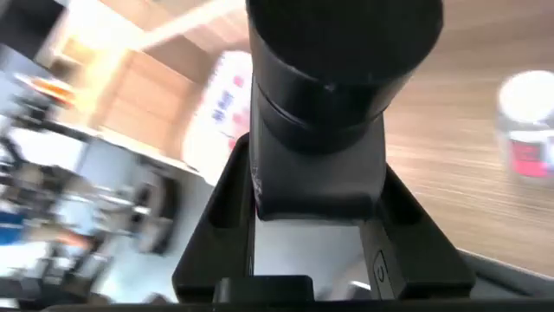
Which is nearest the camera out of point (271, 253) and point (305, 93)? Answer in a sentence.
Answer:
Looking at point (271, 253) and point (305, 93), the camera sits closer to point (305, 93).
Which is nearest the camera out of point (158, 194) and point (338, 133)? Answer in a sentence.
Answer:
Looking at point (158, 194) and point (338, 133), the camera sits closer to point (338, 133).
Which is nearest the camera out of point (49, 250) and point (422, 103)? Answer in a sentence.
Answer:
Looking at point (49, 250) and point (422, 103), the camera sits closer to point (422, 103).
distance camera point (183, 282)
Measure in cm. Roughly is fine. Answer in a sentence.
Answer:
From the look of it, point (183, 282) is 7 centimeters from the camera.
